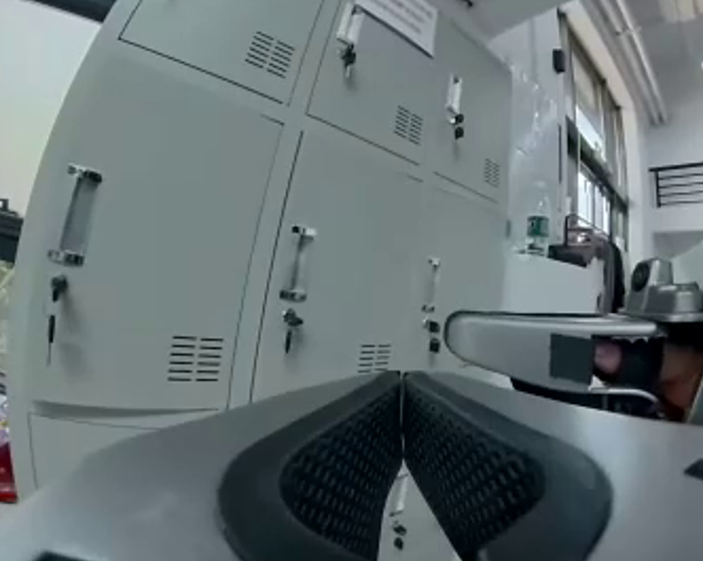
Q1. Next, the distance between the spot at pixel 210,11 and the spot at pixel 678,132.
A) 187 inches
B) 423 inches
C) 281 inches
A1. C) 281 inches

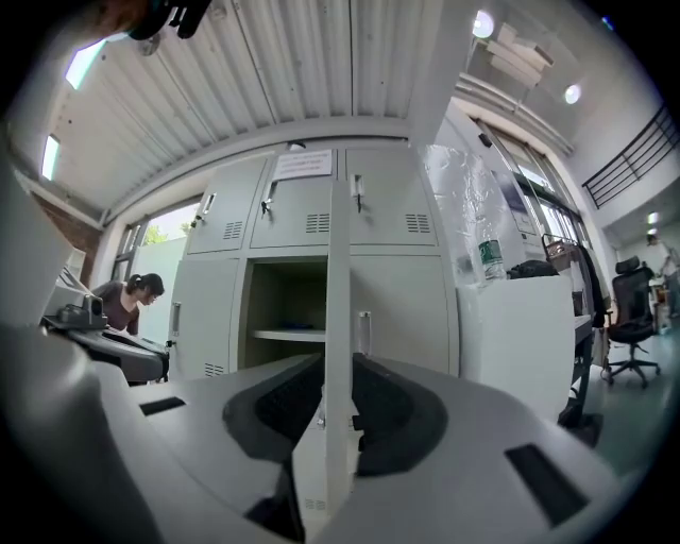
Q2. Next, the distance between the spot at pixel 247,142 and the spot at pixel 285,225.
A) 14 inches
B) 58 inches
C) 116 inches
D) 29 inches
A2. B) 58 inches

